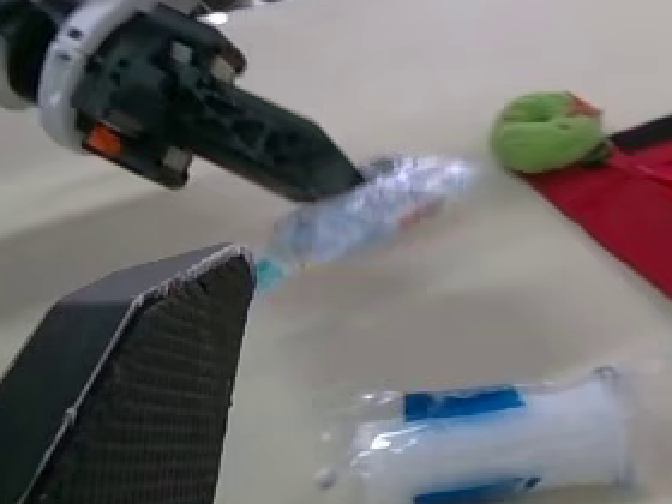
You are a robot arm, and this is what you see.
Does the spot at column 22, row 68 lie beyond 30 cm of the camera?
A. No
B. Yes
B
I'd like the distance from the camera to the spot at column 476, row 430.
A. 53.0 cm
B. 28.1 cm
B
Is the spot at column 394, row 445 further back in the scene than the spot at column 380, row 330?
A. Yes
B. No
B
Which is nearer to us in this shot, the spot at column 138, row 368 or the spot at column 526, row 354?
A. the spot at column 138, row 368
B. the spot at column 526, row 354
A
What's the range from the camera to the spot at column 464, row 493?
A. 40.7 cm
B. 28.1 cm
B
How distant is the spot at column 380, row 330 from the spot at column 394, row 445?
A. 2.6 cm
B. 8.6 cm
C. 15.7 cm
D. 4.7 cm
B
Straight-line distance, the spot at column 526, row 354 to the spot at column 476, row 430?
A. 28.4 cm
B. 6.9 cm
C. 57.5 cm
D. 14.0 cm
B
